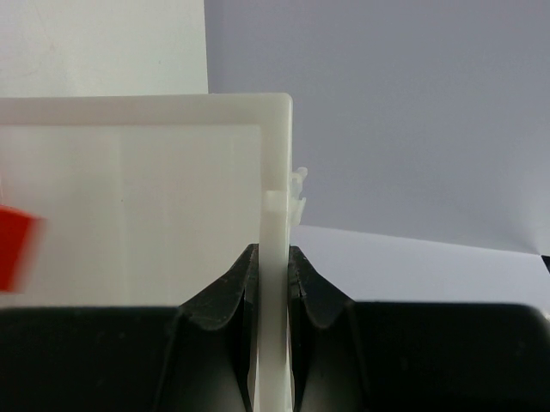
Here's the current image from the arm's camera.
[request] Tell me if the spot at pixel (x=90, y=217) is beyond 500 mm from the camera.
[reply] nope
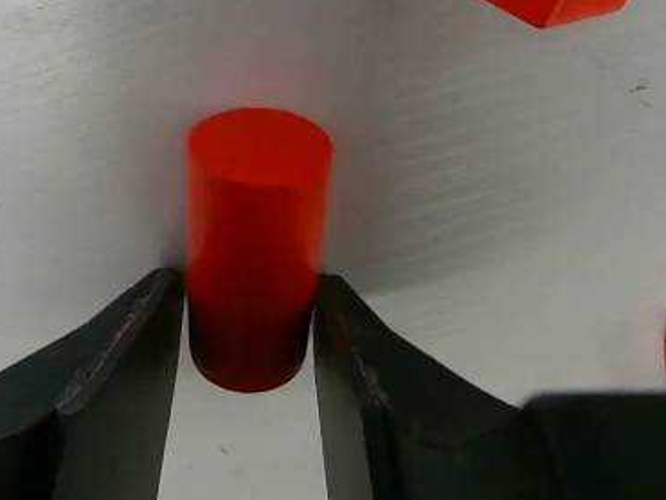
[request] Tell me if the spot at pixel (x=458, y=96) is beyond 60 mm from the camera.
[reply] yep
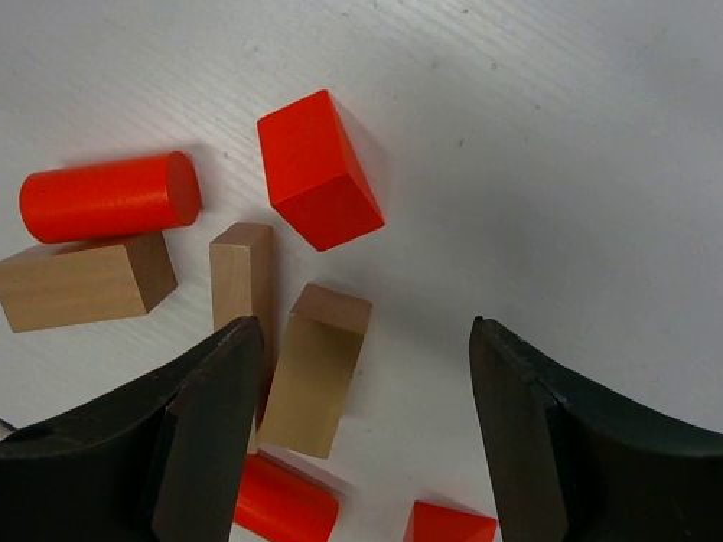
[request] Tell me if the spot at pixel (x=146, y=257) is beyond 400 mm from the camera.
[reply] nope
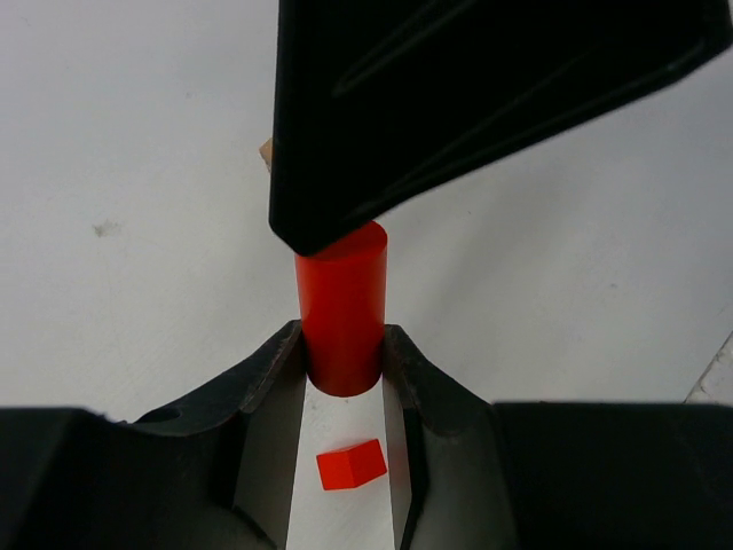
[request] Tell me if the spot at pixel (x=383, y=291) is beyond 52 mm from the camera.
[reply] yep
